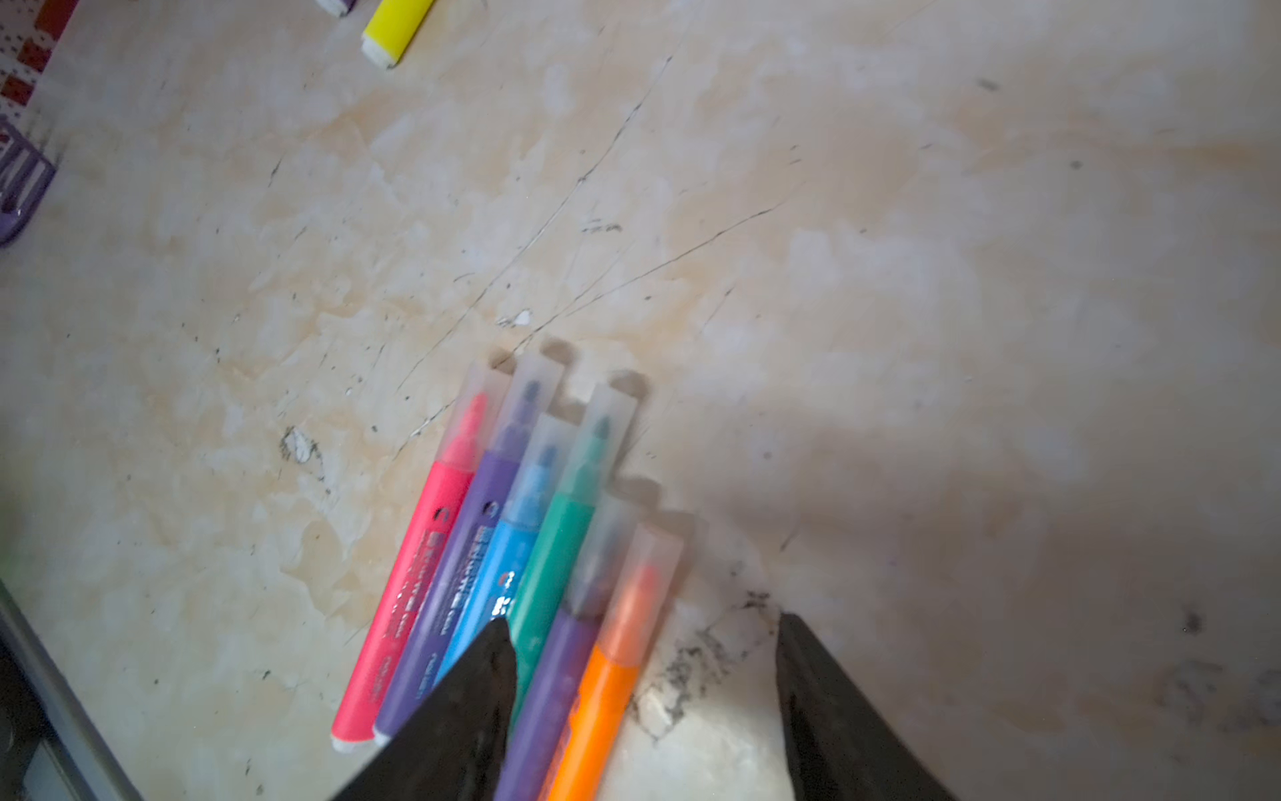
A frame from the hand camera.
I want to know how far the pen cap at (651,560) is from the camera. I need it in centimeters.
14.1 centimeters
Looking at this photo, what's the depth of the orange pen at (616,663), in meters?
0.133 meters
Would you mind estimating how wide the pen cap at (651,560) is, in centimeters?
1.5 centimeters
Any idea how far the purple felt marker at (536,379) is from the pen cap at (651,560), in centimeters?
7.0 centimeters
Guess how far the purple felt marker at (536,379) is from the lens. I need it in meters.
0.160 meters
